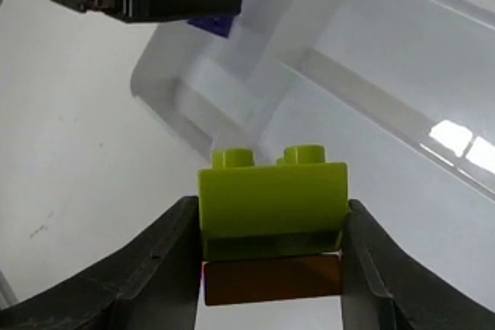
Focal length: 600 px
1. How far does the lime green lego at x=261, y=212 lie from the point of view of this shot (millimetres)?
130
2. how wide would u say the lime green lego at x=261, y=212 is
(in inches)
0.8
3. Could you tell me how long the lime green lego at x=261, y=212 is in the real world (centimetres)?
3.2
